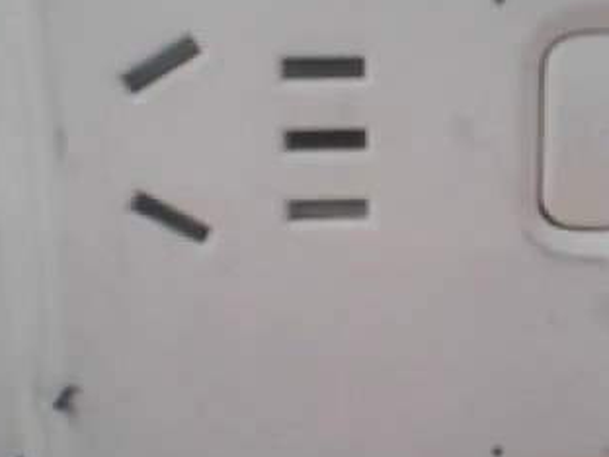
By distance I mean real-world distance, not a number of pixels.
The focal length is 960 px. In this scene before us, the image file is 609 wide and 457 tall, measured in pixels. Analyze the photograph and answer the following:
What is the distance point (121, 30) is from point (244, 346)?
0.027 meters

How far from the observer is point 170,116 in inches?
3.02

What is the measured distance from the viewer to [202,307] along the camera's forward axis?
0.261 feet

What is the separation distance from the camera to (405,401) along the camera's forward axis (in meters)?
0.079

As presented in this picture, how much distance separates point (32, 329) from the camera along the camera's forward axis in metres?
0.082

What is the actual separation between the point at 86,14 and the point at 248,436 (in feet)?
0.120

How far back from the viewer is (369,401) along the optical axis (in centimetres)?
8.0

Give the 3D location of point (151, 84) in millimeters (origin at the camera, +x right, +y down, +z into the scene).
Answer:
(-12, -11, 76)

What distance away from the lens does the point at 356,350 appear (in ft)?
0.260

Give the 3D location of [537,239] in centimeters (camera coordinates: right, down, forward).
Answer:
(1.9, 0.1, 7.6)

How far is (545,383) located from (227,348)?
0.026m

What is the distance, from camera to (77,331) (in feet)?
0.265

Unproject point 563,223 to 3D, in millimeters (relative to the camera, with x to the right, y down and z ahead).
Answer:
(21, 0, 75)

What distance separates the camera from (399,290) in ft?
0.252

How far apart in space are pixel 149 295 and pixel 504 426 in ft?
0.103

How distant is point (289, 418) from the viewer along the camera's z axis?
81mm

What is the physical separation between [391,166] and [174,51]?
0.019 meters
